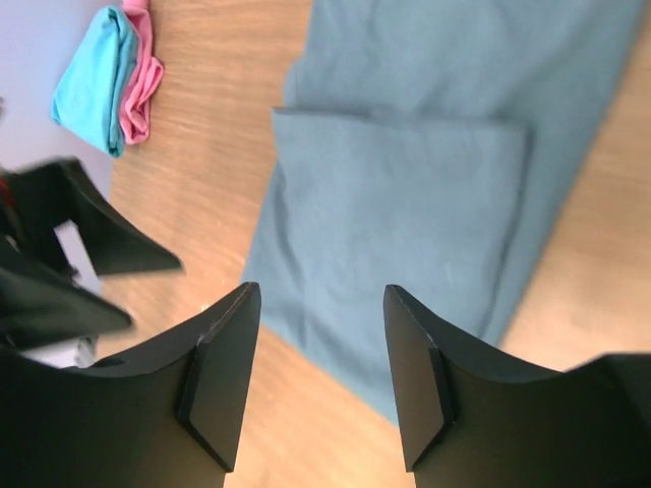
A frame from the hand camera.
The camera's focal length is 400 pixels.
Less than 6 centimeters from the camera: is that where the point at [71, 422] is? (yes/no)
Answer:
yes
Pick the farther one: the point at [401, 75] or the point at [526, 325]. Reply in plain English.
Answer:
The point at [401, 75], by depth.
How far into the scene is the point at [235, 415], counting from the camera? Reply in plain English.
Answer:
Somewhere near 11.2 centimeters.
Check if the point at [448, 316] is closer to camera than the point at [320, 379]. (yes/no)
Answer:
yes
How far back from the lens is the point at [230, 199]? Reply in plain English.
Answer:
Roughly 47.8 centimeters from the viewpoint.
